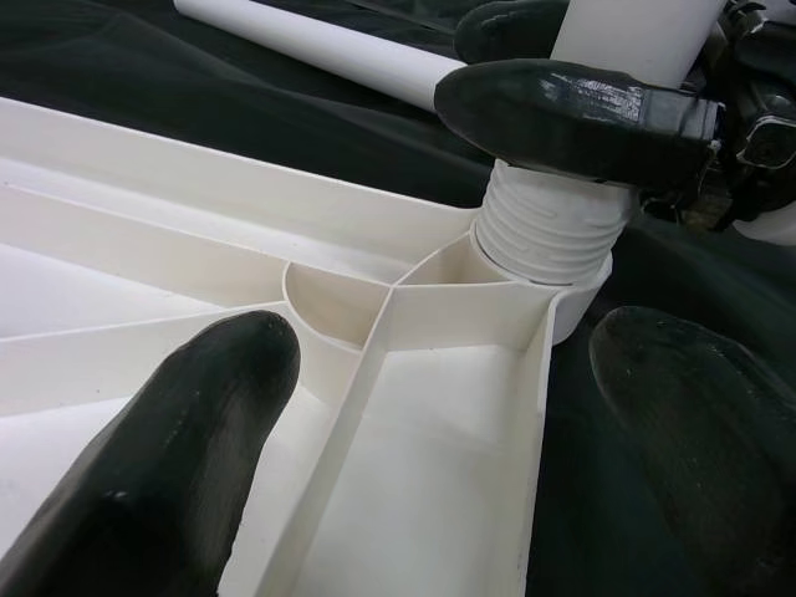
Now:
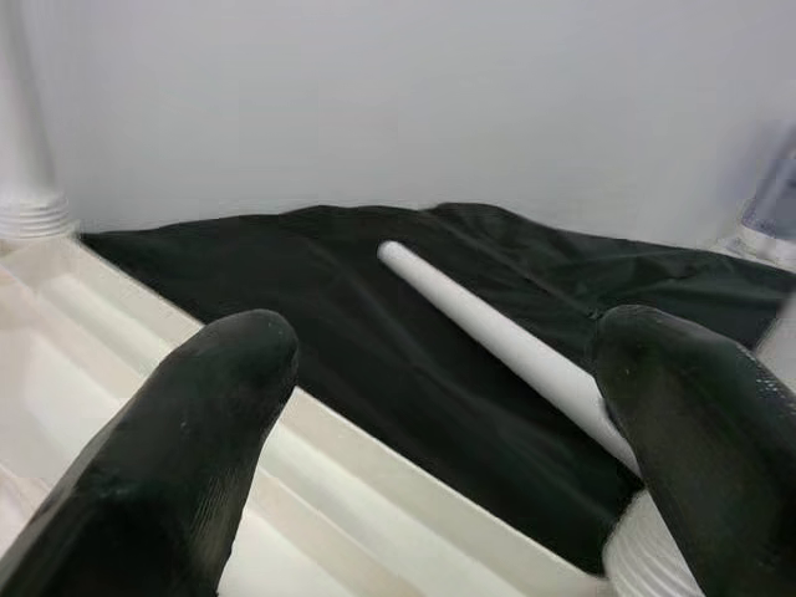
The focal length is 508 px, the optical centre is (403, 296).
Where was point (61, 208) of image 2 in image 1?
out of view
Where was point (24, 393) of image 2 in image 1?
out of view
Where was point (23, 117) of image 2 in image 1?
out of view
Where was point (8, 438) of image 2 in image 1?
out of view
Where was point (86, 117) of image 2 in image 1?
out of view
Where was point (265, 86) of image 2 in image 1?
out of view
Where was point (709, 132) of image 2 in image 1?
out of view
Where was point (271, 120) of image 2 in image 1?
out of view
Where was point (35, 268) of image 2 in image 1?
out of view
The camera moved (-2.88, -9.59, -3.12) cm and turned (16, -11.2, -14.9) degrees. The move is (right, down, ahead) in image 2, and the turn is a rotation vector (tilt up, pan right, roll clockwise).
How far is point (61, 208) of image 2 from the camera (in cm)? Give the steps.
Same point in image 1: out of view, so can't triangulate
Depth by eye ≈ 39.9 cm
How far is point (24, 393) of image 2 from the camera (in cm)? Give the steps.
Same point in image 1: out of view, so can't triangulate
Depth by eye ≈ 31.4 cm
